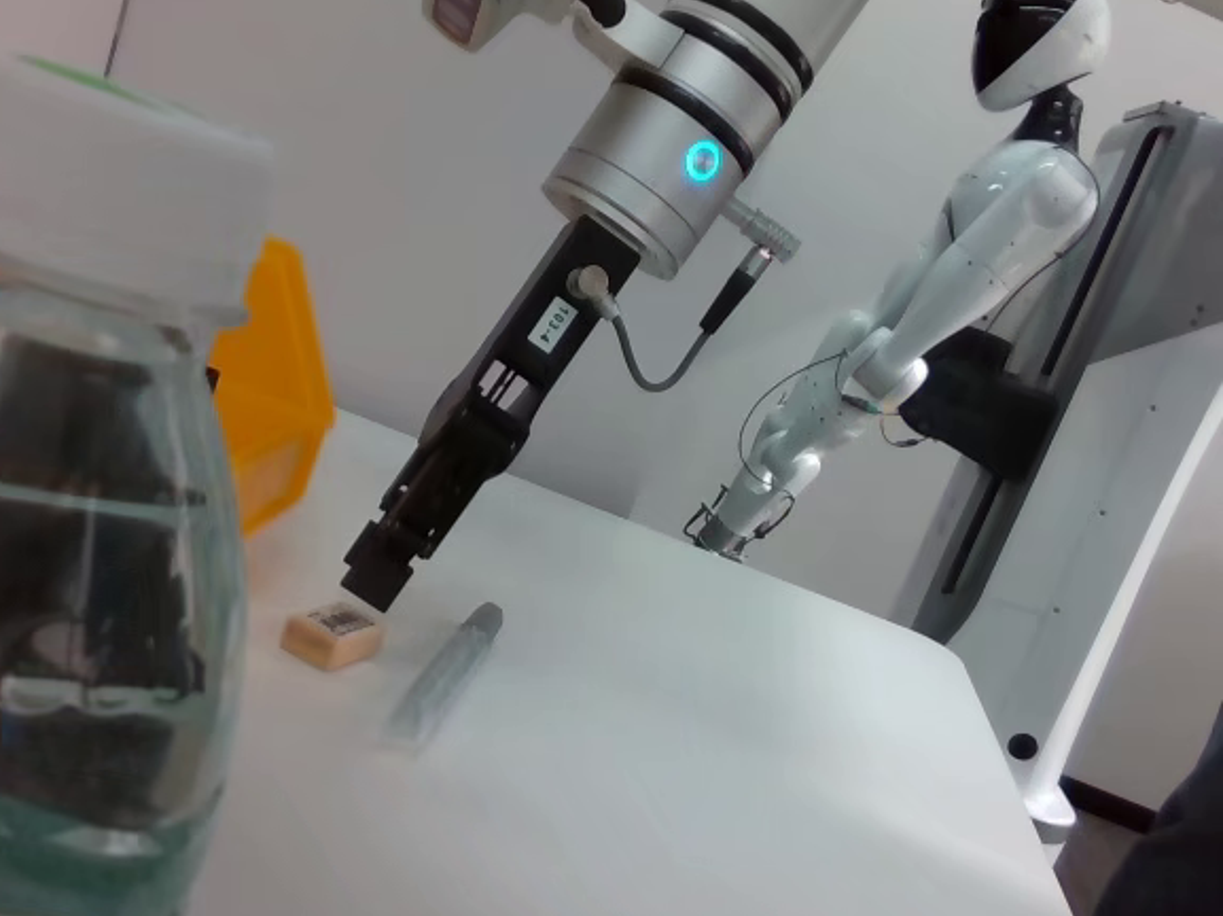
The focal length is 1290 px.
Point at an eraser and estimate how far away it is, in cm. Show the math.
Pixel: (329, 632)
Endpoints: (287, 652), (378, 622)
Size in the image = √((378 - 287)² + (652 - 622)²) = 96 px
Real size ≈ 3.4 cm
Depth = focal length · real size / size in the image = 1290 · 3.4 / 96 = 45.7 cm
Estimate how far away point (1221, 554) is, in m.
2.78
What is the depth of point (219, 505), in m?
0.14
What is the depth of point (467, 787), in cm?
39.7
